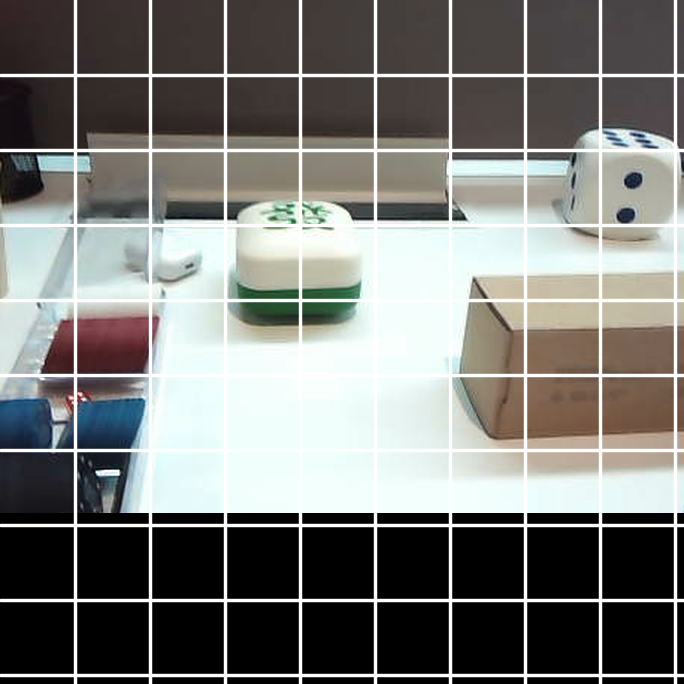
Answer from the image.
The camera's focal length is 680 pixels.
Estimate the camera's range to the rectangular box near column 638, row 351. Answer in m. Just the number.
0.352

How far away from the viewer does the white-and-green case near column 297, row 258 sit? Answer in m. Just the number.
0.443

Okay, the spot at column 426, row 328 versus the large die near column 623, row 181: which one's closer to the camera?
spot at column 426, row 328

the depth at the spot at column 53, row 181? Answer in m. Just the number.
0.713

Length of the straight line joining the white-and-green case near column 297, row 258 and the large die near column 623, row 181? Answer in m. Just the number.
0.322

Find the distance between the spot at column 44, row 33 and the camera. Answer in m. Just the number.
0.661

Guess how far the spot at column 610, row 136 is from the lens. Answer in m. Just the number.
0.634

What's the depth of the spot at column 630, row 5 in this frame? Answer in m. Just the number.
0.703

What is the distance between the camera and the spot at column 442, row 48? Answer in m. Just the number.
0.704

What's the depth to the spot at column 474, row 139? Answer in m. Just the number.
0.752

